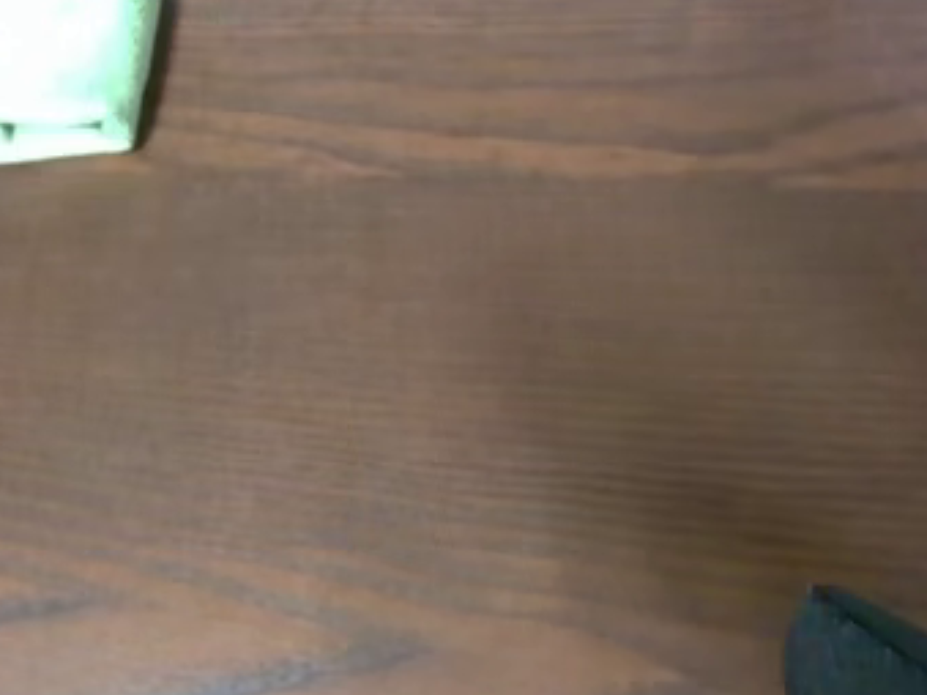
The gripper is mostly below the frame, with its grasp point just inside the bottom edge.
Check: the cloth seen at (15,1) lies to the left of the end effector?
Yes.
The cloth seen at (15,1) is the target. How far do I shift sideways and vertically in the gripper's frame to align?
Move 14.6 cm to the left and 4.5 cm up.
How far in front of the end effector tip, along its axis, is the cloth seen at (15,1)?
34.5 cm from the fingertips.
